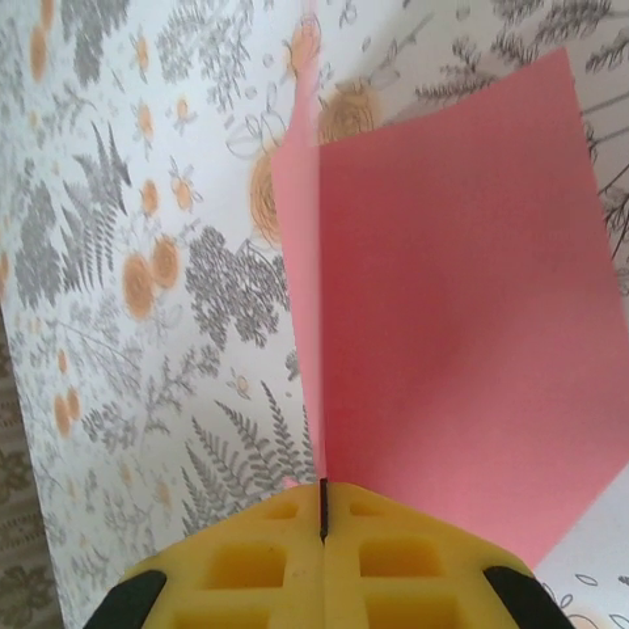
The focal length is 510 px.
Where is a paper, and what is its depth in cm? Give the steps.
Pixel: (480, 396)
Endpoints: (322, 355), (618, 291)
Size in the image = √((618 - 322)² + (355 - 291)²) = 303 px
Physical size ≈ 9.0 cm
Depth = focal length · physical size / size in the image = 510 · 9.0 / 303 = 15.1 cm
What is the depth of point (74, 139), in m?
0.368
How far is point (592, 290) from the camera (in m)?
0.127
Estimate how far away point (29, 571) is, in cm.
60.8
